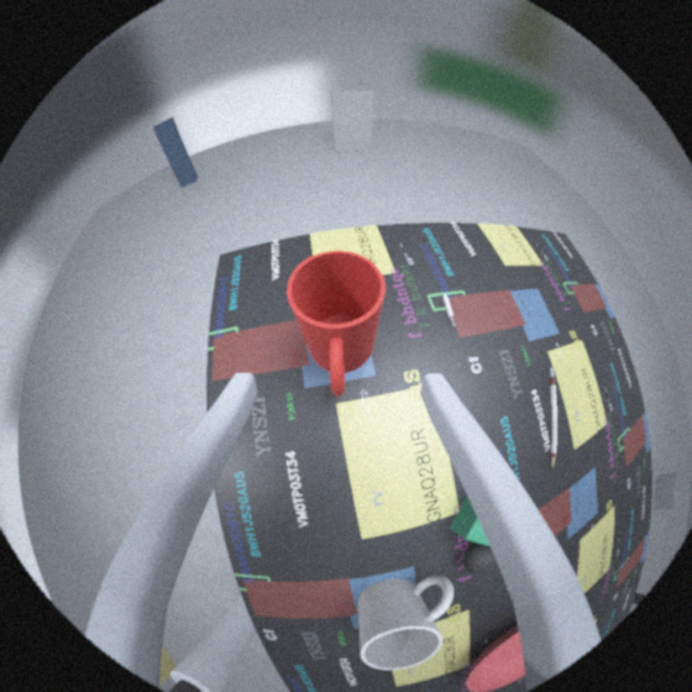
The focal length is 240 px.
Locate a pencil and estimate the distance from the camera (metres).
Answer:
(552, 417), 0.231 metres

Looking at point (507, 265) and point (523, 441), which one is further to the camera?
point (507, 265)

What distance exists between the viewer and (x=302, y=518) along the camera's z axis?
0.678 ft

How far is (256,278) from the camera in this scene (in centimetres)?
32.6

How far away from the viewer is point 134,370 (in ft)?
3.695

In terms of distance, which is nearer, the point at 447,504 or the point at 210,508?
the point at 447,504

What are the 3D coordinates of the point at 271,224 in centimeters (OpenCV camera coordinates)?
(-54.0, -87.9, 154.5)

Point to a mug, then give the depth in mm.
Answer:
(337, 300), 265 mm

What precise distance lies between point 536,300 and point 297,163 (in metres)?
2.569

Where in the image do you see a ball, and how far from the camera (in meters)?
(478, 559), 0.150 meters

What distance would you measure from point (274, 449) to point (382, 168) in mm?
2470

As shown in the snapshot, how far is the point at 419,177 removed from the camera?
181.3cm

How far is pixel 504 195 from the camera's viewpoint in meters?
1.779

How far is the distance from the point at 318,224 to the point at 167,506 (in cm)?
172.8

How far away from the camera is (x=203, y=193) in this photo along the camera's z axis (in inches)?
73.33

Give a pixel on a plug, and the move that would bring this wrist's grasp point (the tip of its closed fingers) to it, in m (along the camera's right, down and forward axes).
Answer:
(449, 309), offset (0.136, -0.063, 0.199)

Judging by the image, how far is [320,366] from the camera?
27.1 centimetres

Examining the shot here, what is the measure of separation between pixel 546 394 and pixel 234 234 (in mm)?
1909

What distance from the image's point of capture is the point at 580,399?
0.240 metres

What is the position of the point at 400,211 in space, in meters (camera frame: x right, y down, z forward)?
(0.406, -0.989, 1.571)

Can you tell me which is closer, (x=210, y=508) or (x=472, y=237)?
(x=472, y=237)
